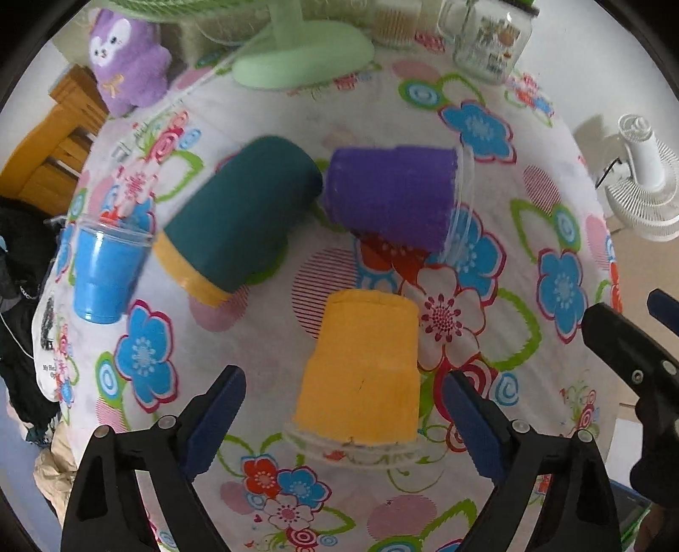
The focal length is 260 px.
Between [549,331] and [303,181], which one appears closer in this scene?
[303,181]

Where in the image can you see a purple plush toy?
[123, 60]

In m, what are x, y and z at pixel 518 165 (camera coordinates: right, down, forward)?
(0.176, -0.129, 0.191)

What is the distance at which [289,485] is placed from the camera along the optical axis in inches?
6.36

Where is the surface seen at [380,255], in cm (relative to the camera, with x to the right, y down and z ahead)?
(2.7, -2.8, 18.2)

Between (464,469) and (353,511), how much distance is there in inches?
3.75

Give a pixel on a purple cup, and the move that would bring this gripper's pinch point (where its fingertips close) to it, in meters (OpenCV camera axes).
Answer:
(391, 195), offset (0.026, -0.088, -0.001)

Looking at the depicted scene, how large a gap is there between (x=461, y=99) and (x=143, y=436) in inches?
14.04

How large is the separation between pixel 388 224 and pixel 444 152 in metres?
0.054

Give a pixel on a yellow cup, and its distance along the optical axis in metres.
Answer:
(361, 374), 0.115 metres

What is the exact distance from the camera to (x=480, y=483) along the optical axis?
0.155 metres

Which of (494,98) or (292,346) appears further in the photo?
(494,98)

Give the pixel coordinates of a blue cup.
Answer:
[106,276]

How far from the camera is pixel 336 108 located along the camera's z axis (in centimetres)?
20.3

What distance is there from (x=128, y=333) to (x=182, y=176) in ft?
0.521

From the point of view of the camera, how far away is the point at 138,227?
0.637 ft

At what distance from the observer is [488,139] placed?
0.641 feet

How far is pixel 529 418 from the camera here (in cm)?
16.1

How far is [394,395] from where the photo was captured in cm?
11.3

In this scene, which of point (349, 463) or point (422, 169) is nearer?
point (422, 169)

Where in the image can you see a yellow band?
[189, 272]

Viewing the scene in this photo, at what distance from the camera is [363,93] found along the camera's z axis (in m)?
0.206
